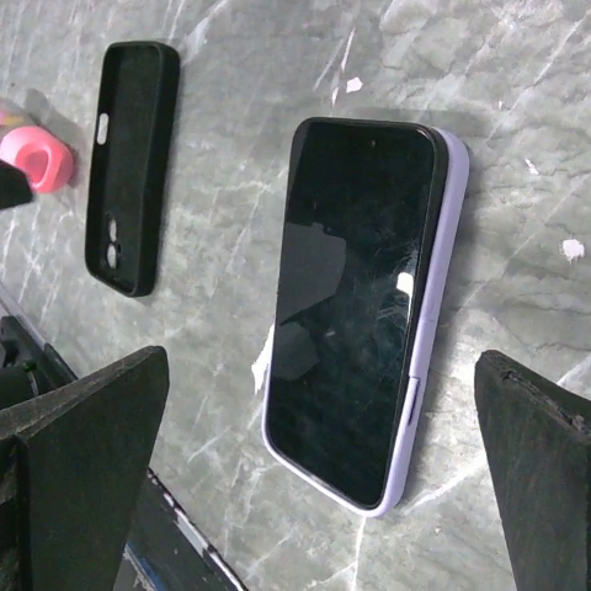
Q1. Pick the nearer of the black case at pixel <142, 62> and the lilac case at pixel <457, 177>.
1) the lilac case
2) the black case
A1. 1)

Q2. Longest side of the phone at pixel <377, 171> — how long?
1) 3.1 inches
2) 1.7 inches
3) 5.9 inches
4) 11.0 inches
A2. 3)

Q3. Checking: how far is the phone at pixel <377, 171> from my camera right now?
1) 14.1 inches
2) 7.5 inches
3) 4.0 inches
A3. 2)

